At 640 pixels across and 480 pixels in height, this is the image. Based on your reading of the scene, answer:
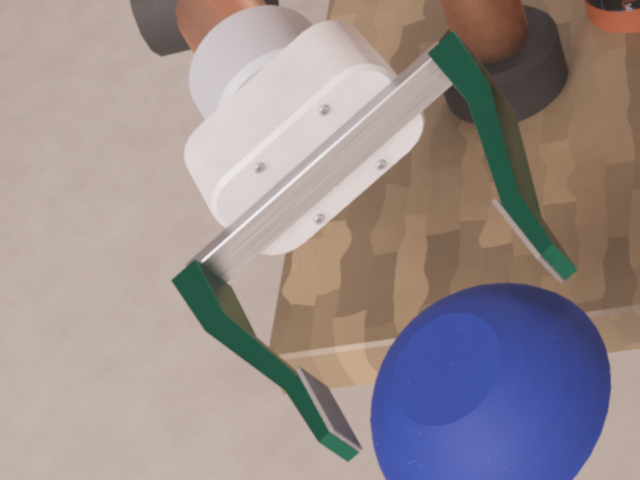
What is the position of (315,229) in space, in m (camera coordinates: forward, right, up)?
(0.601, -0.002, 0.004)

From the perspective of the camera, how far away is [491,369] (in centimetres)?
46.6

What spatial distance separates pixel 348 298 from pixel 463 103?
0.425 feet

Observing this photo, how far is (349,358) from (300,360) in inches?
0.96

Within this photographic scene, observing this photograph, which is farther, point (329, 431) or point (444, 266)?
point (444, 266)

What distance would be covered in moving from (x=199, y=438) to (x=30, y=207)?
0.562 m

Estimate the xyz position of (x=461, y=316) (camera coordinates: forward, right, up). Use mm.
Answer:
(483, 47, -26)

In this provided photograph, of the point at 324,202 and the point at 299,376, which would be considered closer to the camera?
the point at 299,376

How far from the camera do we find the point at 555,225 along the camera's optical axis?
0.711m

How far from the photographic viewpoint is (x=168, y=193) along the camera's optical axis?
193.9 cm

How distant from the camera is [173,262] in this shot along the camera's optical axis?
1834 mm

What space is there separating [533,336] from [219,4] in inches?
9.64

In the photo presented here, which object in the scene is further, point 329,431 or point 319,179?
point 319,179

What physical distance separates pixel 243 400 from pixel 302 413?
1.123 meters

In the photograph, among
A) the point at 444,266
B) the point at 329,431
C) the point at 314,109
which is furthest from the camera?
the point at 444,266

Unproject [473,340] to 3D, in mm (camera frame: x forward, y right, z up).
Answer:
(476, 50, -33)

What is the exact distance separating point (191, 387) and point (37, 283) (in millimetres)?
338

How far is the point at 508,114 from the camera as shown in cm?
53.9

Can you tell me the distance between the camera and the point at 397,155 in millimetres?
593

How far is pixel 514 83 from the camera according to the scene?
0.754 meters

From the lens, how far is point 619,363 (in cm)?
148.7

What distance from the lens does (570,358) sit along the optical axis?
0.468 metres

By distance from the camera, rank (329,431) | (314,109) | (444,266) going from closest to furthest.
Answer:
(329,431) < (314,109) < (444,266)
